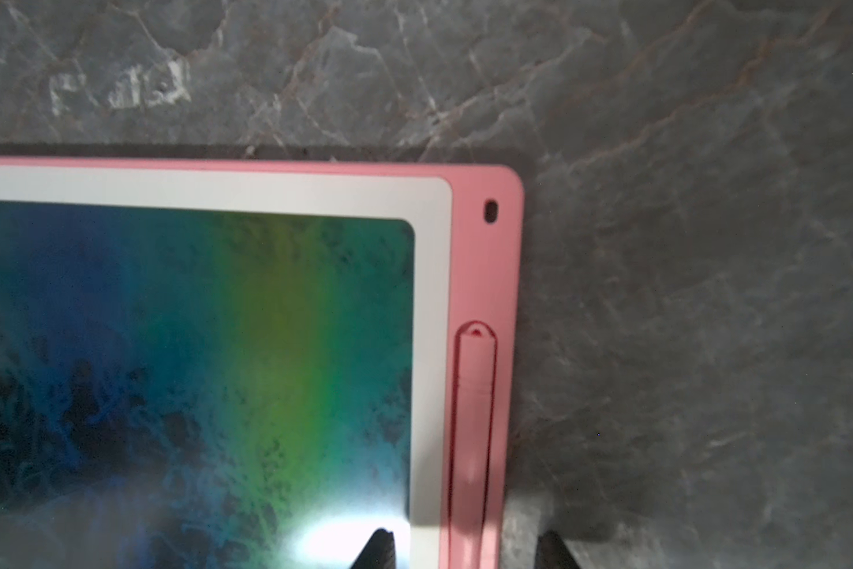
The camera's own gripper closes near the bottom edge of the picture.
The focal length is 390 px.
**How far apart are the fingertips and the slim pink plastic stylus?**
The Euclidean distance from the gripper fingertips to the slim pink plastic stylus is 4.6cm.

